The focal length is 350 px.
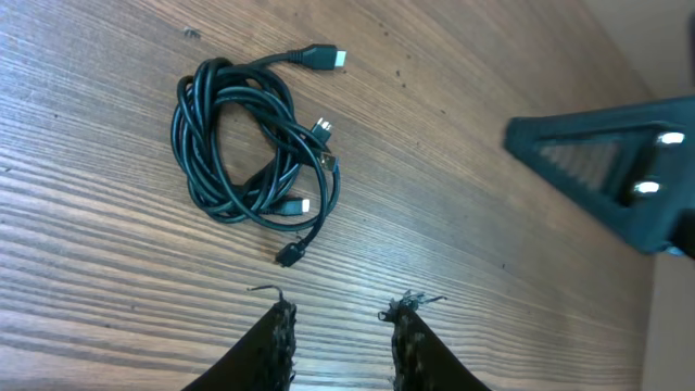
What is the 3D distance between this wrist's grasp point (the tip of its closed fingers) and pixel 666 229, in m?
0.138

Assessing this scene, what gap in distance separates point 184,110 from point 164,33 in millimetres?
64

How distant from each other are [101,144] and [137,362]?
150 mm

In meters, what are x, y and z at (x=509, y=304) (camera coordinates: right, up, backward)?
(0.221, -0.148, -0.479)

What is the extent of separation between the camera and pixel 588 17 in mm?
602

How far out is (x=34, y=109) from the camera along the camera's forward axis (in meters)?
0.211

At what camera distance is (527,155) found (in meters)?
0.176

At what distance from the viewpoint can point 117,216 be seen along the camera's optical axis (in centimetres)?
23.4

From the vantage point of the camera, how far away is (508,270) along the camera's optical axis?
47.7 cm

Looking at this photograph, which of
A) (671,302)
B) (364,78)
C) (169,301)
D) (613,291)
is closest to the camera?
(169,301)

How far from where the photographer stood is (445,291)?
40.8 centimetres

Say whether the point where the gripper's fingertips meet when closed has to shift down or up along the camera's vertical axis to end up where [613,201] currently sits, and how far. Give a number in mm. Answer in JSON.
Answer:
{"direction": "up", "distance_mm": 31}

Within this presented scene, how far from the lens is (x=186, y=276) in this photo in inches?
10.14

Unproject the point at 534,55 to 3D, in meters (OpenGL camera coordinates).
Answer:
(0.273, 0.205, -0.510)

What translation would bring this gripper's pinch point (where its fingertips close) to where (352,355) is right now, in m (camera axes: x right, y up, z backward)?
(0.005, -0.120, -0.243)

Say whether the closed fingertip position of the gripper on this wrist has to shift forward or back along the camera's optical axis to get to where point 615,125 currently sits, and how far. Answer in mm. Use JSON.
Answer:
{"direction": "forward", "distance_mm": 58}

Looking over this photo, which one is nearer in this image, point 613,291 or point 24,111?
point 24,111

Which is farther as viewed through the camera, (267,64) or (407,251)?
(407,251)

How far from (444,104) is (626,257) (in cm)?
57.5

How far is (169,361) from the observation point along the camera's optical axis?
0.826 ft

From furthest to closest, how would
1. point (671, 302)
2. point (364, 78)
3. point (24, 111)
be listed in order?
point (671, 302), point (364, 78), point (24, 111)

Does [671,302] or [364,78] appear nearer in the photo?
[364,78]

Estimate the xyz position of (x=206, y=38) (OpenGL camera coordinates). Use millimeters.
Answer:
(-107, 119, -264)

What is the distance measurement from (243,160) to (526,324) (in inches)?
17.95

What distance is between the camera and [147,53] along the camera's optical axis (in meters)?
0.243

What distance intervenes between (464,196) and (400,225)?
0.350 feet

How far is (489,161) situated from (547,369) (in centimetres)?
34.6
